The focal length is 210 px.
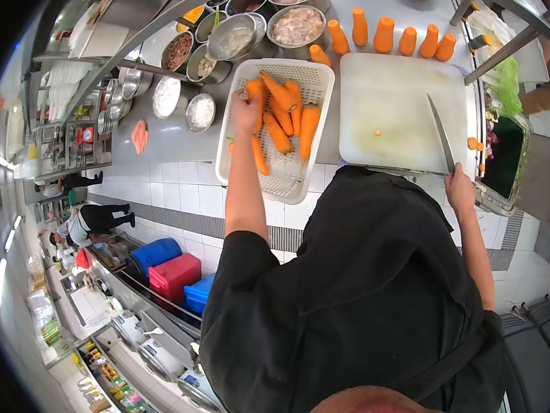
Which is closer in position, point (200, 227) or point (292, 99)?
point (292, 99)

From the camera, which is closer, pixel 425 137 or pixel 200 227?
pixel 425 137

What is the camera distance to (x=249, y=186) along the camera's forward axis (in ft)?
1.544

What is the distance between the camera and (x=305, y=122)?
0.573m

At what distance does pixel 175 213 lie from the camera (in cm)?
236.5

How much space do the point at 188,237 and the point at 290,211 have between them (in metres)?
1.394

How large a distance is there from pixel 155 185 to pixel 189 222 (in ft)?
2.428

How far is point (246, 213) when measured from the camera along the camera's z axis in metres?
0.446

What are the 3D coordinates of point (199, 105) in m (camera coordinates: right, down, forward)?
(-0.309, -0.398, 0.735)

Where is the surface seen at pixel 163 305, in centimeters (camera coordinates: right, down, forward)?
(-109.8, 93.4, 166.8)

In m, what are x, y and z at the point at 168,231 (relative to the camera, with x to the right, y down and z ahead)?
(-1.388, 0.323, 2.477)

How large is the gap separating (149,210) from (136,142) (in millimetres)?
2001

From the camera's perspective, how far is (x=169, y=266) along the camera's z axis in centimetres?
195.4

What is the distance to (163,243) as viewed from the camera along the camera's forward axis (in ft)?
7.756

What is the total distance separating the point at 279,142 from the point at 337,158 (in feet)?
0.600

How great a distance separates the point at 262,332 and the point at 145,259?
246.3 centimetres

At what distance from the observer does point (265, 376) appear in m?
0.158

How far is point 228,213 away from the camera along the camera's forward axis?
0.453 metres

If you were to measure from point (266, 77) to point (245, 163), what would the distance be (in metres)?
0.295

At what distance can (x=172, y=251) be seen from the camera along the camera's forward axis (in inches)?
87.08
